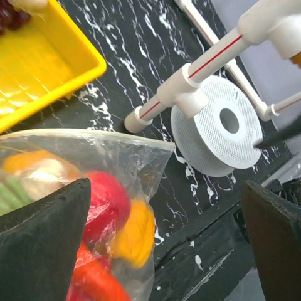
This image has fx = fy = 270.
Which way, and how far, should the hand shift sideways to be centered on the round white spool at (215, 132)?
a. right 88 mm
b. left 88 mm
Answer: a. right 88 mm
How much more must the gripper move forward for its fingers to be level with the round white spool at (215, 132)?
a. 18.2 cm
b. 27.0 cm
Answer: b. 27.0 cm
